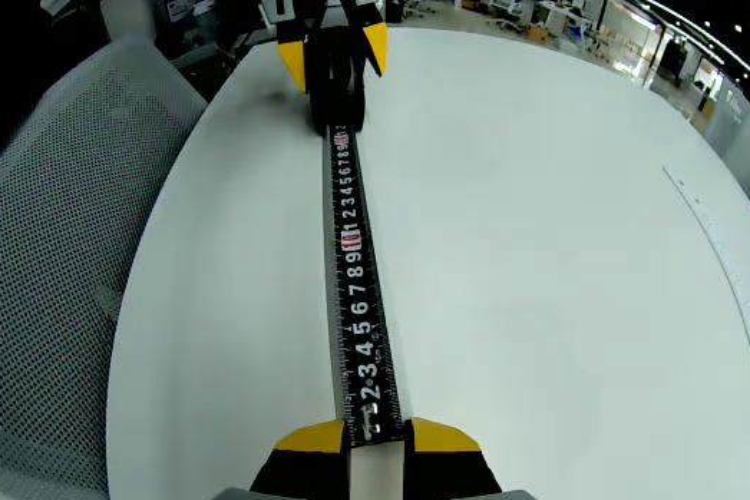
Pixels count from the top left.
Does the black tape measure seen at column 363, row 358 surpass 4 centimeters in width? no
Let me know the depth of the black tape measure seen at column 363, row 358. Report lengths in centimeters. Somewhere near 12.9 centimeters.
